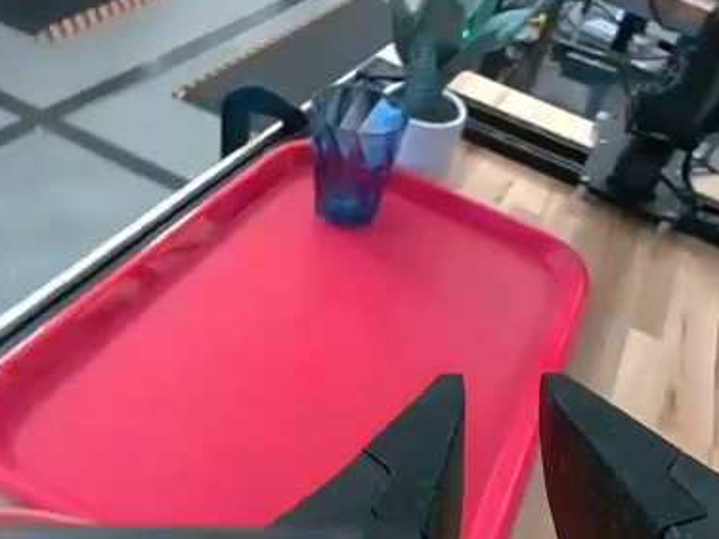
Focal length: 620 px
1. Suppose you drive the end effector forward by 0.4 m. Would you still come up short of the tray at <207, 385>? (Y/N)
N.
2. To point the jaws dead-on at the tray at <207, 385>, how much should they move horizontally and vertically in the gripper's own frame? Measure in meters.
Move the gripper 0.192 m to the left and 0.163 m down.
